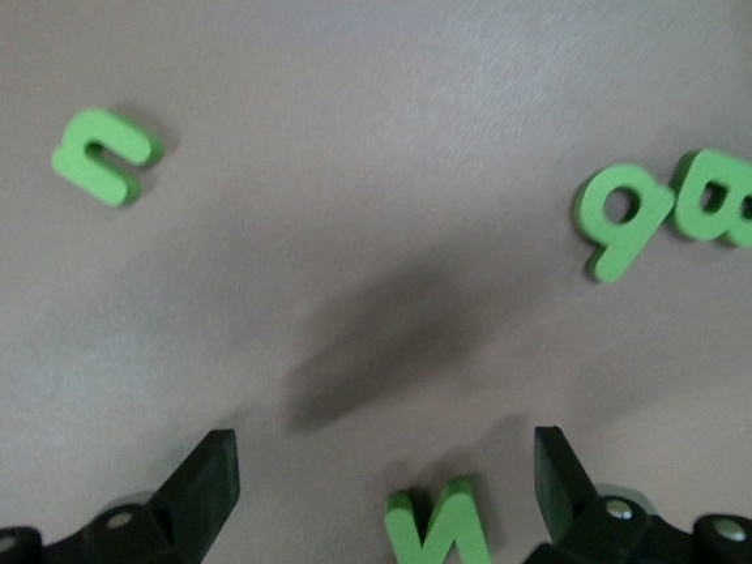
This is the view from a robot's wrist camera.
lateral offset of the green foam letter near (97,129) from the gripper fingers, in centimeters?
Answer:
8.3 cm to the left
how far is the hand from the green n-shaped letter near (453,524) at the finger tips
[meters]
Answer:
approximately 0.035 m
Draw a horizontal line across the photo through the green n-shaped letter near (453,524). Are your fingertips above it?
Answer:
yes
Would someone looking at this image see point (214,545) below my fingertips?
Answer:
yes
